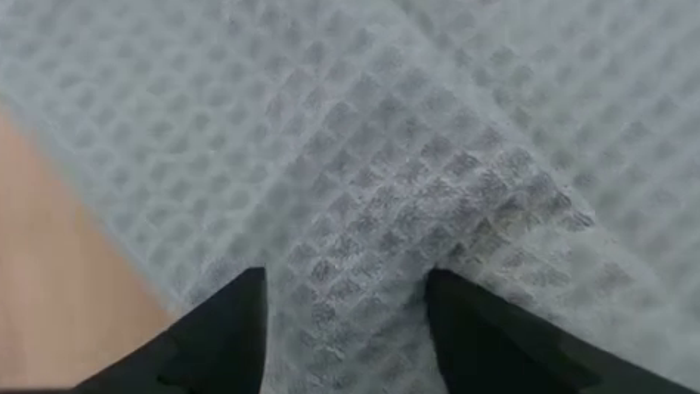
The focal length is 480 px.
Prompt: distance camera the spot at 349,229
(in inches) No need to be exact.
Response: approximately 5 in

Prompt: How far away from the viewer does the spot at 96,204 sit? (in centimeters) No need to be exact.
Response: approximately 14 cm

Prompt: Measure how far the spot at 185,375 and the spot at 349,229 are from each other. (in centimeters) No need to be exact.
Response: approximately 6 cm

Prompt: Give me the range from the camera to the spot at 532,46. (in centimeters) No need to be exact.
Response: approximately 12 cm

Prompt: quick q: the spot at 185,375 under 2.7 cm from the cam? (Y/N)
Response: N

